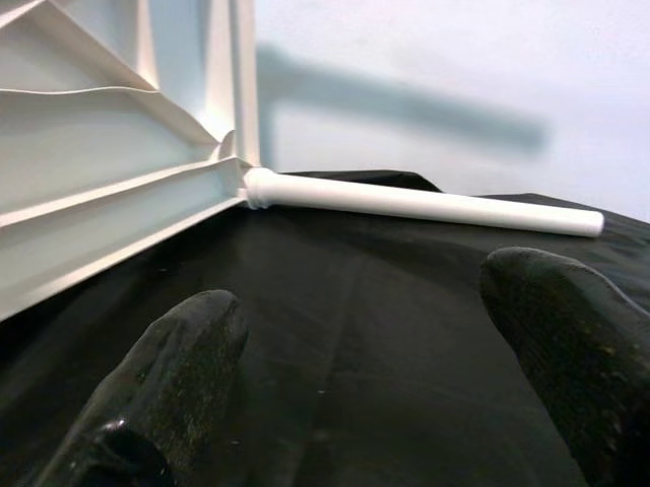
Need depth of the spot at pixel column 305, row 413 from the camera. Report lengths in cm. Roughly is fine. The depth is 22 cm.
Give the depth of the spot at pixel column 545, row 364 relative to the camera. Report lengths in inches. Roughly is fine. Maybe 3 in.
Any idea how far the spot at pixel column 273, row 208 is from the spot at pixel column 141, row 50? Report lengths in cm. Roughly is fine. 25 cm
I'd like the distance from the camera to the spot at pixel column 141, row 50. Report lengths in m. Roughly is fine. Estimated at 0.29 m.
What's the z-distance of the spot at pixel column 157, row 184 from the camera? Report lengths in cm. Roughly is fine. It's 33 cm away.
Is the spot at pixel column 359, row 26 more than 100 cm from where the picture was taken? No
